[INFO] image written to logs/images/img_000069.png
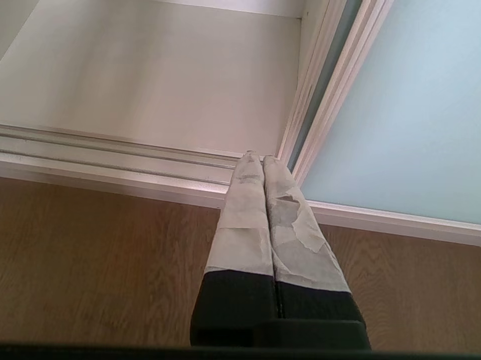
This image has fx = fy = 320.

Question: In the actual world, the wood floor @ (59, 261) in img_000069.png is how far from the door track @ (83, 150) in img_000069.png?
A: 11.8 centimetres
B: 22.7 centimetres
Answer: B

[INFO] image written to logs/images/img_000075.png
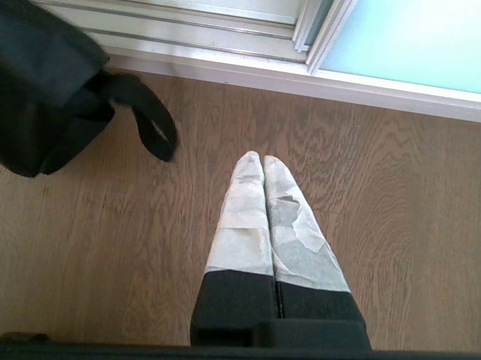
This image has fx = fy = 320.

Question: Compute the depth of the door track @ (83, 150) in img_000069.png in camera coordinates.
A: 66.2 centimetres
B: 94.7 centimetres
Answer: A

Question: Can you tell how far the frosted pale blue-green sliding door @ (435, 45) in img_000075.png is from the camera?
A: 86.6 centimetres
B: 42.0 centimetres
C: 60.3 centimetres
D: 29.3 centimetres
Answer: B

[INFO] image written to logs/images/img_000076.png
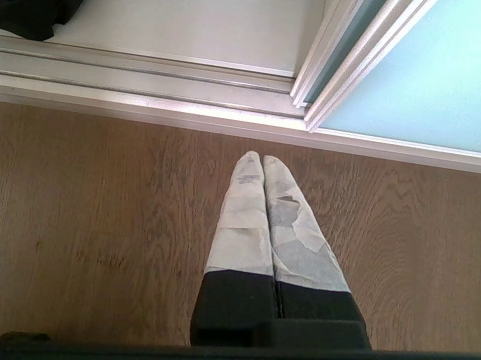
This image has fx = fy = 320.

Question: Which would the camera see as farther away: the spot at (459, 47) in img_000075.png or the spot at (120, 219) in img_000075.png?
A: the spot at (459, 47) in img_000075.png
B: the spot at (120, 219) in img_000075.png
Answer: B

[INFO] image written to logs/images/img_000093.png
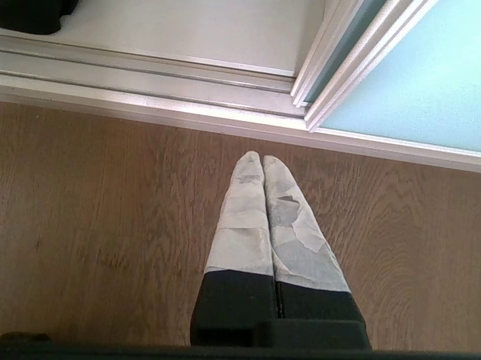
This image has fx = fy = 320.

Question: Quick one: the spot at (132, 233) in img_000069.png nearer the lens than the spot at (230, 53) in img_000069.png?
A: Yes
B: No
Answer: A

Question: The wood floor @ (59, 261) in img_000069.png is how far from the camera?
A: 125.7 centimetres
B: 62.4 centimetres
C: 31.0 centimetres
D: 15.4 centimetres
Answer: B

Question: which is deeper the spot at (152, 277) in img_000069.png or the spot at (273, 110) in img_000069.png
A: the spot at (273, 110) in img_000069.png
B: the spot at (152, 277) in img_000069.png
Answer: A

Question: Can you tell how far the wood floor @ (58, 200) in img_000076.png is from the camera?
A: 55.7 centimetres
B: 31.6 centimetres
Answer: A

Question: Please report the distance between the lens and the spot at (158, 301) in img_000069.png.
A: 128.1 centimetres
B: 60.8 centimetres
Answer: B

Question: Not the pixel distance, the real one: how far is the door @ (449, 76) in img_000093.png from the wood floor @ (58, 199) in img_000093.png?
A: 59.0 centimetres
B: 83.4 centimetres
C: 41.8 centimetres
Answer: A

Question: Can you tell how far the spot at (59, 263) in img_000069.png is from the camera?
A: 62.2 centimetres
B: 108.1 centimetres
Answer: A

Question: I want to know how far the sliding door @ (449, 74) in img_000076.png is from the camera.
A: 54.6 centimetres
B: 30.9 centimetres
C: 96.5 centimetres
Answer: B

